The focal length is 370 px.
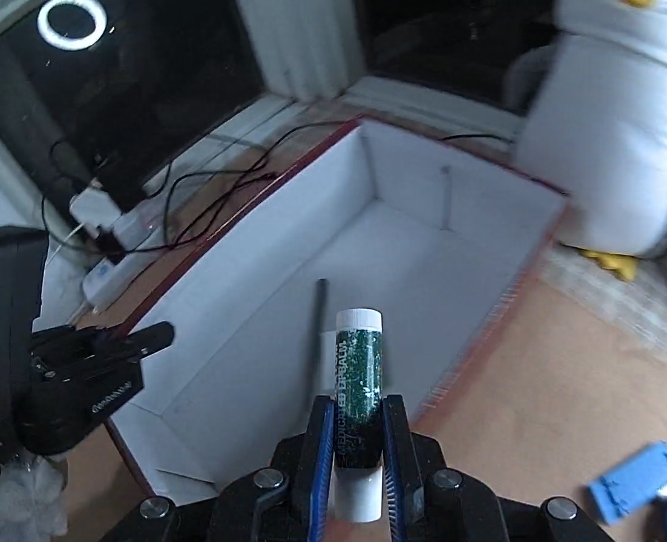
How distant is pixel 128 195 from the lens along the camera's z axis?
380 mm

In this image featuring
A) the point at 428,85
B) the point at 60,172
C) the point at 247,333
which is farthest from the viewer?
the point at 428,85

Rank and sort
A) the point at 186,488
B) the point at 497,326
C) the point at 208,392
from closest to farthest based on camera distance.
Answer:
the point at 497,326 → the point at 186,488 → the point at 208,392

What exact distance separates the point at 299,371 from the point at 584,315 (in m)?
0.245

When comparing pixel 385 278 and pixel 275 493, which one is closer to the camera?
pixel 275 493

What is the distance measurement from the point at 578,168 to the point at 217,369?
344 mm

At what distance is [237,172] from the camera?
47.2cm

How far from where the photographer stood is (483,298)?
29.1 centimetres

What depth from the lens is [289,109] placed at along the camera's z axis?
545mm

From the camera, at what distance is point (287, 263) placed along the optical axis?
0.333 m

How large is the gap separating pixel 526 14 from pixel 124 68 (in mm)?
468

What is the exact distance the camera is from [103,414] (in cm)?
15.5

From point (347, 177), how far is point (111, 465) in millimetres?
351

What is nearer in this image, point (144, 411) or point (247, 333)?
point (144, 411)

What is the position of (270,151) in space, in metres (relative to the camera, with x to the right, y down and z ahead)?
(-0.087, -0.165, 0.490)

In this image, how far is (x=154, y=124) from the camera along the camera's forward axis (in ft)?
1.444

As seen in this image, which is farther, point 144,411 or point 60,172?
point 60,172

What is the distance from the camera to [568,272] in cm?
29.0

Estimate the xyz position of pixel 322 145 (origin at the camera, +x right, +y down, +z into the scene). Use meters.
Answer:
(-0.010, -0.103, 0.295)

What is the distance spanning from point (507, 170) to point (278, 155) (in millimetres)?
320

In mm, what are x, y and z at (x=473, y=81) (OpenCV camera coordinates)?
(178, -256, 426)

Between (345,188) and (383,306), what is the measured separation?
0.384ft

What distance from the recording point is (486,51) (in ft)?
1.229
